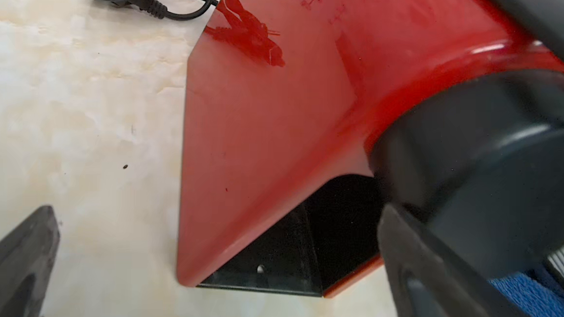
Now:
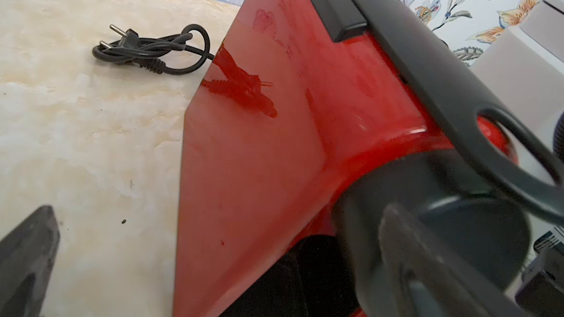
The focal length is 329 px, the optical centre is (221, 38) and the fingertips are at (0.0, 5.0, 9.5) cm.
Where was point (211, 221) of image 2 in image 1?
[216, 169]
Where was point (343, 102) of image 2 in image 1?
[389, 22]
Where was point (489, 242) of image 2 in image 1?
out of view
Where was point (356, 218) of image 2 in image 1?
[404, 154]
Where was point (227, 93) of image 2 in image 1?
[233, 38]
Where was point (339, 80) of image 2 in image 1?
out of view
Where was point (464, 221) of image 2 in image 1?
[550, 155]
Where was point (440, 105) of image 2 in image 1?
[536, 11]
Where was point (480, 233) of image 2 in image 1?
out of view
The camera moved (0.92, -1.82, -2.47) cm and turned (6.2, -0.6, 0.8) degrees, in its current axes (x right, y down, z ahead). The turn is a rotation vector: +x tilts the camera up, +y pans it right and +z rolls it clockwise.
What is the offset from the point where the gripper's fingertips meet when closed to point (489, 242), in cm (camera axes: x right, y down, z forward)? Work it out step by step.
Match in image 1: out of view, so can't triangulate
Estimated depth ≈ 10.7 cm
Right of the camera ≈ 8.7 cm
Down from the camera ≈ 6.2 cm
Offset = (right, down, depth) - fingertips = (8.7, 6.2, 10.7) - (0.0, 5.0, 9.5) = (8.7, 1.2, 1.2) cm
Between the fingers? no
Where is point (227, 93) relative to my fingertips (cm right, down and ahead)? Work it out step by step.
Match in image 1: (233, 38)
Lens distortion: small, but non-square pixels can throw off triangulation
Estimated depth ≈ 23.9 cm
Right of the camera ≈ 0.5 cm
Down from the camera ≈ 3.7 cm
Offset = (right, down, depth) - fingertips = (0.5, 3.7, 23.9) - (0.0, 5.0, 9.5) = (0.5, -1.3, 14.4) cm
Between the fingers? no
